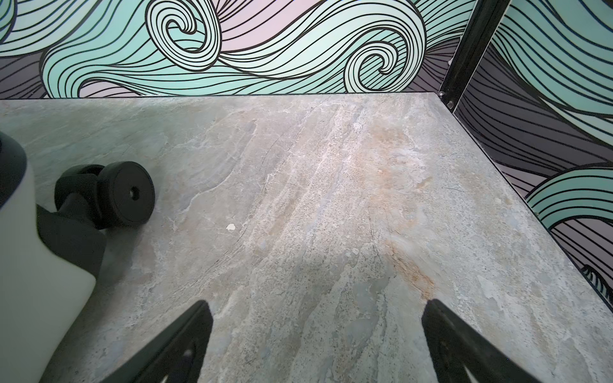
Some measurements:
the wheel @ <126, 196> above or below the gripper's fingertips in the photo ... above
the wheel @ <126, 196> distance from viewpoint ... 19.0 centimetres
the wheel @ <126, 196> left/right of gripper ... left
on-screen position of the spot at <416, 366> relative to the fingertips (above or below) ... below
